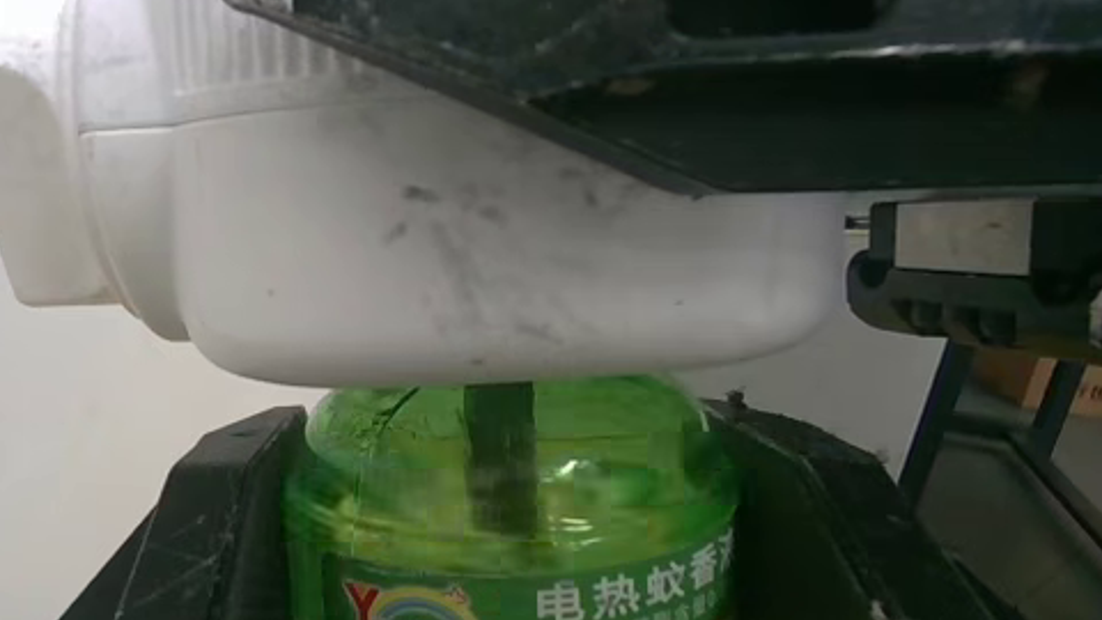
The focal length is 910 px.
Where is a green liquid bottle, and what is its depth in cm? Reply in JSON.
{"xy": [510, 552], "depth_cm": 7.0}
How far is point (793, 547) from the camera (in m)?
0.072
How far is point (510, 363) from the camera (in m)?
0.062
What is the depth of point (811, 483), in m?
0.072
